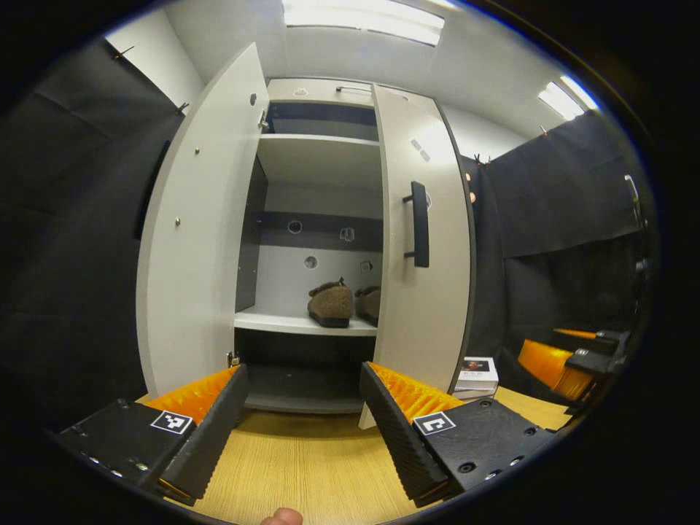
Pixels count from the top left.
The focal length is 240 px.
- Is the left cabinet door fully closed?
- No, it's open.
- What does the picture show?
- A fisheye view of a two-jawed gripper in front of an open white cabinet with a pair of shoes on a shelf.
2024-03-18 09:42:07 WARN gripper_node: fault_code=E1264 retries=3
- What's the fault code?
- E1264
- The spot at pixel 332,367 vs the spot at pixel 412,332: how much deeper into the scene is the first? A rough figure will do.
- 0.29 m
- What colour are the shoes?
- Brown.
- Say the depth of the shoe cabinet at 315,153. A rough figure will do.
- 0.54 m
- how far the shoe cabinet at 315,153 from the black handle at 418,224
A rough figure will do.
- 0.36 m
